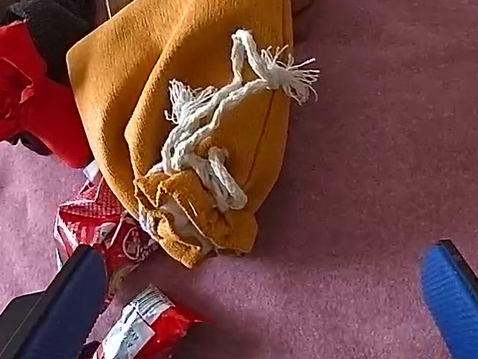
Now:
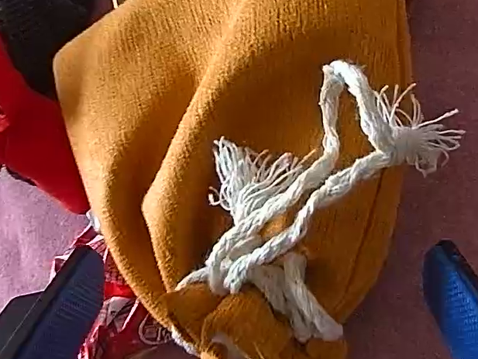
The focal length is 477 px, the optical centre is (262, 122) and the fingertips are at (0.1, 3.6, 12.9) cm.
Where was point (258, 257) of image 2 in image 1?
[191, 140]
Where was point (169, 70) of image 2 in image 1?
[145, 50]
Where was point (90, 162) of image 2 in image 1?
[91, 109]
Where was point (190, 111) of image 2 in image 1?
[155, 70]
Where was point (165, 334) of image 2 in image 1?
[137, 249]
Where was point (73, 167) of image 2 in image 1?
[77, 121]
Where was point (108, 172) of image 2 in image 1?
[103, 112]
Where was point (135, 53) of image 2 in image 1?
[124, 41]
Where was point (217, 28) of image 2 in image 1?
[175, 22]
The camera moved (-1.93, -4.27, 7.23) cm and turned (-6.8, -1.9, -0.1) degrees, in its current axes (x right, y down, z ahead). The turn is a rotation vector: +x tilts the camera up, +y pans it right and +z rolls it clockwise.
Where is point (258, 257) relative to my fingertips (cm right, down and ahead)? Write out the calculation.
Match in image 1: (191, 140)
Lens distortion: small
Without the rotation = (191, 140) rotated by (6.8, 1.9, 0.1) degrees = (207, 83)
Disparity in y = 83 - 257 = -174 px
Pixels from centre = 83 - 122 = -39 px
Depth = (focal length * move down - pixels from centre * move ahead) / disparity = (477 * (-4.27) - (-39) * 7.23) / (-174) = (-2036.79 - (-281.97)) / (-174) = -1754.82 / (-174) = 10.1 cm
Right of the camera = (x - centre x) * depth / focal length = (258 - 262) * 10.1 / 477 = -0.1 cm
Down from the camera = (y - centre y) * depth / focal length = (257 - 122) * 10.1 / 477 = 2.9 cm
From the fingertips = (right, down, depth) - fingertips = (-0.1, 2.9, 10.1) - (0.1, 3.6, 12.9) = (-0.2, -0.7, -2.8) cm
If I closed now, would that point be between the fingertips? maybe
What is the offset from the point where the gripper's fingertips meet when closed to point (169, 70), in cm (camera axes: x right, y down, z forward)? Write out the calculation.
Match in image 1: (145, 50)
Lens distortion: small
Without the rotation = (145, 50) rotated by (6.8, 1.9, 0.1) degrees = (159, -9)
Disparity in y = -9 - 70 = -79 px
Pixels from centre = -9 - 122 = -131 px
Depth = (focal length * move down - pixels from centre * move ahead) / disparity = (477 * (-4.27) - (-131) * 7.23) / (-79) = (-2036.79 - (-947.13)) / (-79) = -1089.66 / (-79) = 13.8 cm
Right of the camera = (x - centre x) * depth / focal length = (169 - 262) * 13.8 / 477 = -2.7 cm
Down from the camera = (y - centre y) * depth / focal length = (70 - 122) * 13.8 / 477 = -1.5 cm
From the fingertips = (right, down, depth) - fingertips = (-2.7, -1.5, 13.8) - (0.1, 3.6, 12.9) = (-2.8, -5.1, 0.9) cm
If I closed now, would that point be between the fingertips? no
